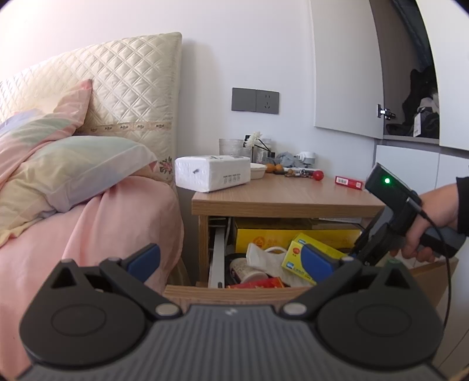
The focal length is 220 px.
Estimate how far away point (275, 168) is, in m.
0.647
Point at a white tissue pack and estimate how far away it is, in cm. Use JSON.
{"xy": [199, 173], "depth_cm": 36.5}
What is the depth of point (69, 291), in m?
0.055
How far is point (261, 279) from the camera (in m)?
0.311
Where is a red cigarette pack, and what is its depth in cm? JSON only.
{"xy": [357, 184], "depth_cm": 47.8}
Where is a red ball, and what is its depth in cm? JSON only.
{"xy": [318, 175], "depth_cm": 56.4}
